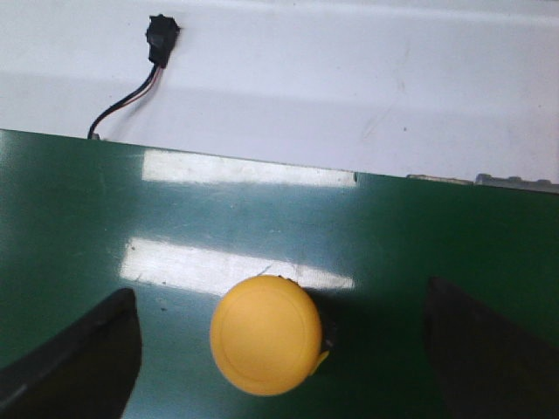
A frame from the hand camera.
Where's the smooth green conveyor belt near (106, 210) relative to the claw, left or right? left
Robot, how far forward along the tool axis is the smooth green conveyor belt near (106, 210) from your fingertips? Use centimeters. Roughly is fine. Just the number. 13
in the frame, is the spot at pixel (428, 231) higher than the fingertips yes
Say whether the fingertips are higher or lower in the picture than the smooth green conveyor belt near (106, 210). lower
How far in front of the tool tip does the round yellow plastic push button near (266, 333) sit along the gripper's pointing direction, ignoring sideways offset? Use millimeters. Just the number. 16
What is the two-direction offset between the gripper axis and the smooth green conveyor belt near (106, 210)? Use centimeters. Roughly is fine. 10 to the left, 2 down
